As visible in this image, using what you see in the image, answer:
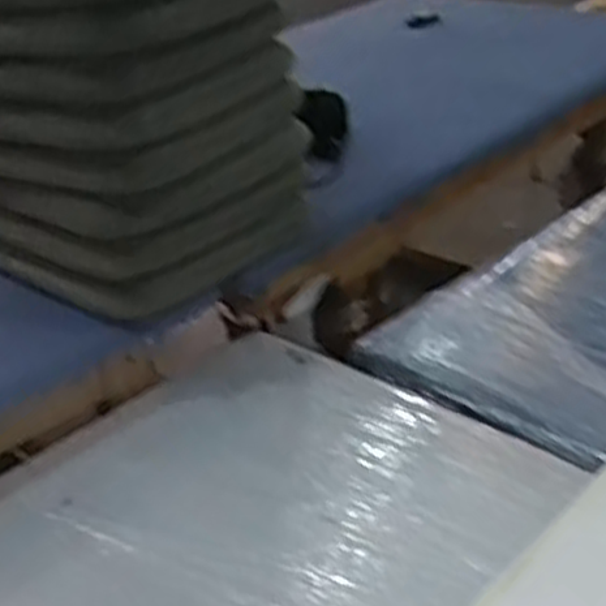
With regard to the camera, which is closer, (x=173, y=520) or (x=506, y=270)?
(x=173, y=520)

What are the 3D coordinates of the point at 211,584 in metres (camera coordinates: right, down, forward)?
(-0.106, 0.329, 1.152)

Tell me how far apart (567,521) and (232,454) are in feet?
1.507

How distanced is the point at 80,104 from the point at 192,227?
245mm

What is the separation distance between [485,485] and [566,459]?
12.6 centimetres

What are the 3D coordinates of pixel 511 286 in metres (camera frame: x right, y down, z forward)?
(0.360, -0.029, 1.703)

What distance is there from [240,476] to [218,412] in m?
0.139

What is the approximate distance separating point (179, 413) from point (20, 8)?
0.596m

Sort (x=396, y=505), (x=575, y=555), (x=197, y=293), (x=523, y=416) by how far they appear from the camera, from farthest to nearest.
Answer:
1. (x=197, y=293)
2. (x=523, y=416)
3. (x=396, y=505)
4. (x=575, y=555)

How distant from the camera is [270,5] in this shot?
149.1 cm

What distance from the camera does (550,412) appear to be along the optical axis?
54.15 inches

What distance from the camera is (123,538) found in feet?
4.065

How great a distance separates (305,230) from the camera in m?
1.717

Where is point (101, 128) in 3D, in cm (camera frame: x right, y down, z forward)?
(-28.8, -24.9, 141.2)

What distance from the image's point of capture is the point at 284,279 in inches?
65.98

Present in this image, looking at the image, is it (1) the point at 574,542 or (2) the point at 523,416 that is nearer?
(1) the point at 574,542

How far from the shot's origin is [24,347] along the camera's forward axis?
1430mm

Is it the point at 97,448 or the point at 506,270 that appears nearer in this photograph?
the point at 97,448

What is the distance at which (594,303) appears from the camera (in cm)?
162.0

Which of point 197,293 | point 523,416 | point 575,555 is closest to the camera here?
point 575,555

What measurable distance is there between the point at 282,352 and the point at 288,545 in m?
0.433

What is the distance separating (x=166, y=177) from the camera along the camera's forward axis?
1474 millimetres

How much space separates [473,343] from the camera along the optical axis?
1516mm
